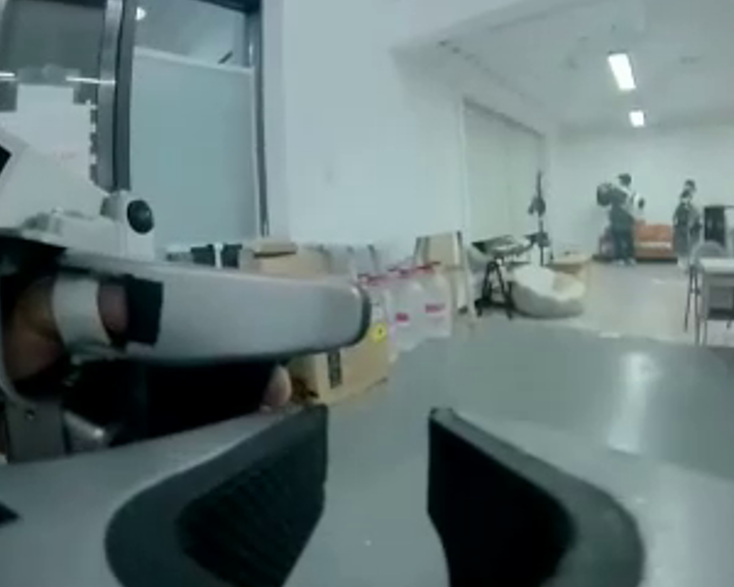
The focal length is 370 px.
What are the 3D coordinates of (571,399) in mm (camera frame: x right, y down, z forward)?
(971, 540, 1639)

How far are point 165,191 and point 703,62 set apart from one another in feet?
18.465

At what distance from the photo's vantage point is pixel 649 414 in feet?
4.510

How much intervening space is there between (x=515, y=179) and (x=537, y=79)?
168.7cm

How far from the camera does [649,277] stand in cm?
484.4

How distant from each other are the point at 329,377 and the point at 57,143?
6.321 ft

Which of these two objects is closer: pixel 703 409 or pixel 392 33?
pixel 703 409

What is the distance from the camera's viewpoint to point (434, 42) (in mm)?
2733

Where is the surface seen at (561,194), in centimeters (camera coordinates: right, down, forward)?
(393.9, -190.8, 666.5)

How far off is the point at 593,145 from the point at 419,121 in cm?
484.7

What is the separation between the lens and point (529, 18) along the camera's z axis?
235.6cm

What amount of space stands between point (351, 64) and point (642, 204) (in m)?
6.094

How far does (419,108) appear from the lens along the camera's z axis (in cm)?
329.9

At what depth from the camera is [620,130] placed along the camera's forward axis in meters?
5.593

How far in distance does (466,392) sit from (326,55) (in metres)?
2.504

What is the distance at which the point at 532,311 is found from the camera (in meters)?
3.824

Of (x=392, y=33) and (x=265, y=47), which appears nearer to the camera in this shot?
(x=265, y=47)

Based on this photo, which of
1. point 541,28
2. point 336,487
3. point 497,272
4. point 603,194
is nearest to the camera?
point 336,487

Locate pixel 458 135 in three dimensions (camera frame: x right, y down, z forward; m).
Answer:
(1.056, -1.790, 3.865)

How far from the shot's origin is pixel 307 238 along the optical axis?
2.520m

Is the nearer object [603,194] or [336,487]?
[336,487]

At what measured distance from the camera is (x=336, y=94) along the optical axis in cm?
252.3

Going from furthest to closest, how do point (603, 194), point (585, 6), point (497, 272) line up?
point (603, 194)
point (497, 272)
point (585, 6)
